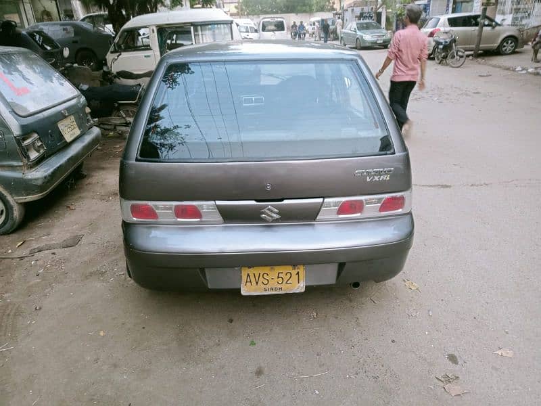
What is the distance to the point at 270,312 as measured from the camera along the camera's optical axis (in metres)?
2.66

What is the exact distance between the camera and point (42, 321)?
2.63 meters

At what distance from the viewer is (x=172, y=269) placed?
2211mm

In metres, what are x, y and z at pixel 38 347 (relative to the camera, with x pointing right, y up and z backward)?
(-1.38, -0.86, -2.39)

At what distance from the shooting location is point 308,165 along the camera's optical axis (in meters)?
2.15

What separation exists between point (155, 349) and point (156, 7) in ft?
38.5

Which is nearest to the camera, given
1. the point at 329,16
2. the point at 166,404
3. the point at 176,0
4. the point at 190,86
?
the point at 166,404

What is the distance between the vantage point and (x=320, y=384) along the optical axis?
83.1 inches

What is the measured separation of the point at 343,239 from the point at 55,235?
289cm

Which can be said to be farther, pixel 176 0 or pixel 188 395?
pixel 176 0

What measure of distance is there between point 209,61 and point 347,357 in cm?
198

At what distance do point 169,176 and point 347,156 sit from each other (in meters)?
0.97

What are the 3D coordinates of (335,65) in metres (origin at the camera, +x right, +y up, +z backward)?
(0.42, 0.89, -2.60)

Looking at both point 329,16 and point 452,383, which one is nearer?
point 452,383

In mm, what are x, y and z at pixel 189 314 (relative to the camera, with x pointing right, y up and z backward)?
(-539, -736, -2660)

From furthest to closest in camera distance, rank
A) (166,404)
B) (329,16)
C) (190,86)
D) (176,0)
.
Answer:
(329,16) > (176,0) > (190,86) > (166,404)

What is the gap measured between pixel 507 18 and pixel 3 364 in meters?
23.5

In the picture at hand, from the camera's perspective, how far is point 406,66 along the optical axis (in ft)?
18.7

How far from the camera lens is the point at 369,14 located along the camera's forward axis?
3275cm

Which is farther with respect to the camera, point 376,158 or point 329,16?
point 329,16

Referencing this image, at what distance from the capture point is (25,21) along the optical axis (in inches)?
627

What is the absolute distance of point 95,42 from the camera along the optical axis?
1334 cm

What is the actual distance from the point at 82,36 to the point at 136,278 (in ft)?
44.3
